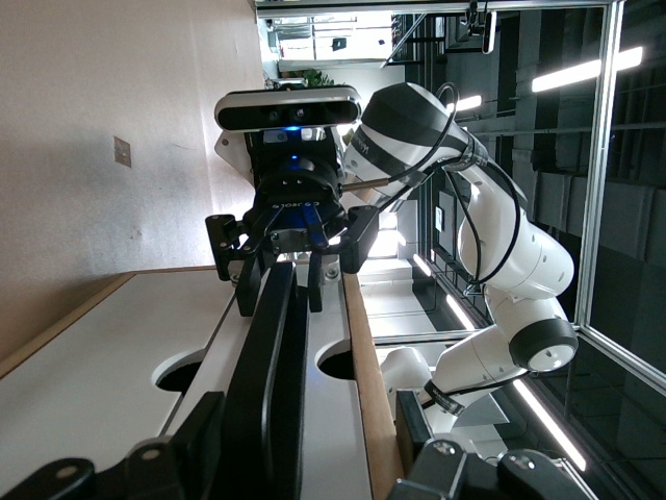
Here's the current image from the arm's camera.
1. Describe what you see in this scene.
A white robot arm with a black gripper and a camera mounted on it reaches in beside white panels with wooden edging and rounded cutouts. A plain wall is on the left, and metal framing and bright strip lights are on the right. The view appears turned on its side.
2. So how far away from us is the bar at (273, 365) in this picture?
Approx. 14.7 cm
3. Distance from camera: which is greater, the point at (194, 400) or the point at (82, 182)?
The point at (82, 182)
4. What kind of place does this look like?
It looks like a large indoor workspace or lab with metal framing and long bright ceiling lights.
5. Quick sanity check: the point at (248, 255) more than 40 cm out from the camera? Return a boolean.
False
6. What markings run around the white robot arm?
The white arm has dark grey bands around parts of it.
